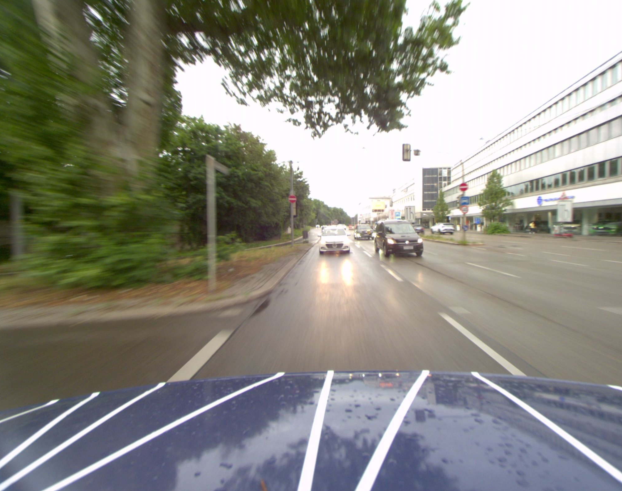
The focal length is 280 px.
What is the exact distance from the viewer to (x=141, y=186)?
687cm

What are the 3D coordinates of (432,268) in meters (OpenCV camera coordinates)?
(4.40, 0.83, 9.87)

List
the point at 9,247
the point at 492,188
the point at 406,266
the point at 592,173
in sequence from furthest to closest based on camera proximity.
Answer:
the point at 492,188, the point at 592,173, the point at 9,247, the point at 406,266

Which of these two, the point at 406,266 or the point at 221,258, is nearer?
the point at 221,258

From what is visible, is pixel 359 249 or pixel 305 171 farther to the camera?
pixel 305 171

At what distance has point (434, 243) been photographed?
2090cm

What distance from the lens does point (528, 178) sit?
3565 centimetres

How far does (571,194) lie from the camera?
27752mm

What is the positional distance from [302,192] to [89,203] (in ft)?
112

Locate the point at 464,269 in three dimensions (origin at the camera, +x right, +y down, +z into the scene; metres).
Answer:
(5.33, 0.84, 9.42)

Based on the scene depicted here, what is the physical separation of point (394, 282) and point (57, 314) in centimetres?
757

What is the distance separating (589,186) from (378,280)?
101 feet

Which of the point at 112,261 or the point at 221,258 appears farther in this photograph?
the point at 221,258

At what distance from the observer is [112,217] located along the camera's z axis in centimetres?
667

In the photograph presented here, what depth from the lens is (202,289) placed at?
7.45 metres

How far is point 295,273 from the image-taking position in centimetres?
1010

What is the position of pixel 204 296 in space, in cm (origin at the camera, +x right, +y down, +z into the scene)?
(-240, 115, 665)

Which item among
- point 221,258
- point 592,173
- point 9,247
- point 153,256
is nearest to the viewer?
point 153,256

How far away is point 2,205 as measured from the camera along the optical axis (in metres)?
17.8

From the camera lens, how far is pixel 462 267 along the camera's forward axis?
9.97 m

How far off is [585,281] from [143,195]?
1154 cm

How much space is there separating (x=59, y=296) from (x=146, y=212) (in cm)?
251

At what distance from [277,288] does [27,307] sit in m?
5.19
